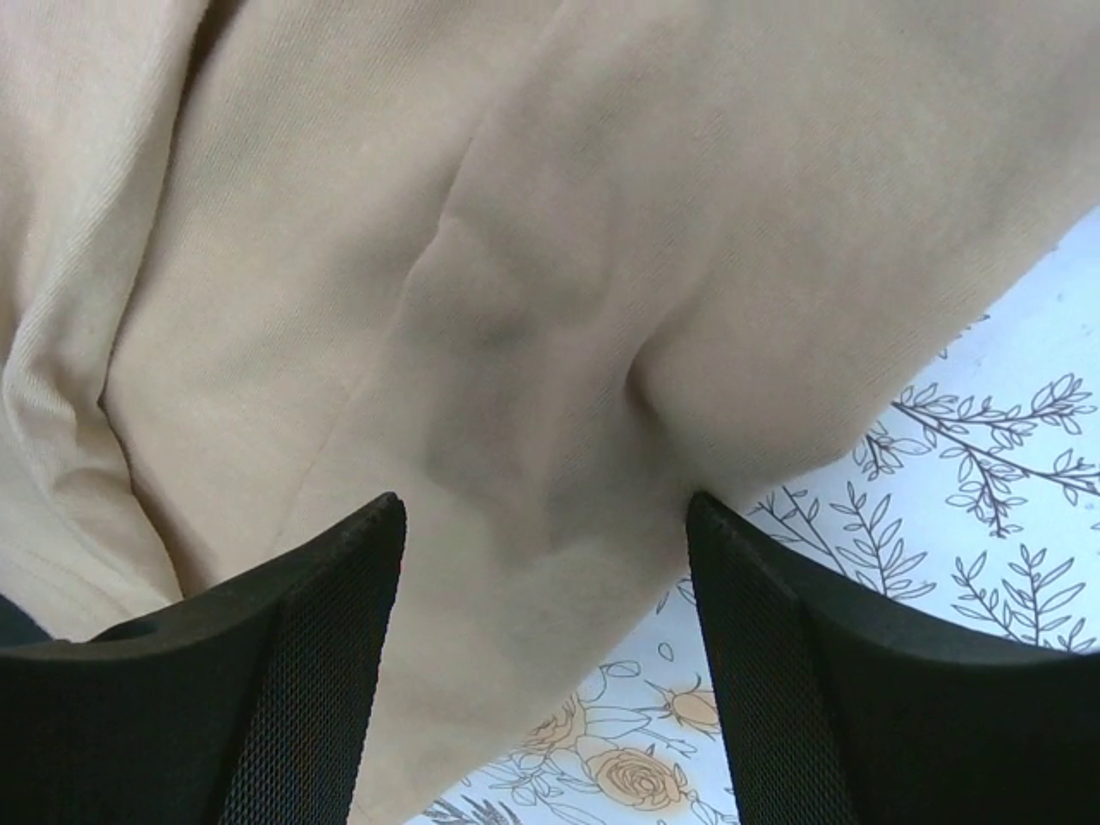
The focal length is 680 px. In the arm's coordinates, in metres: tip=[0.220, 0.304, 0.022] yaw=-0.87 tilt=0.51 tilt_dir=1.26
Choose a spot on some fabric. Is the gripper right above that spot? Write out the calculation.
Fabric: pixel (542, 507)
Going straight down, the gripper lands at: (554, 489)
Offset right in the image ~ -0.004 m
Offset up in the image ~ -0.006 m
Image right, in the arm's axes = (cos(yaw), sin(yaw)) = (cos(-0.87), sin(-0.87)) = (0.645, -0.764)
Image up, in the arm's axes = (-sin(yaw), cos(yaw)) = (0.764, 0.645)
Move = offset right * image right + offset up * image up = -0.004 * (0.645, -0.764) + (-0.006) * (0.764, 0.645) = (-0.007, -0.001) m
New position = tip + move = (0.220, 0.304) + (-0.007, -0.001) = (0.213, 0.303) m
Distance to move = sqrt((-0.007)**2 + (-0.001)**2) = 0.007 m
Lined up (within 0.02 m)? 0.007 < 0.02, so yes
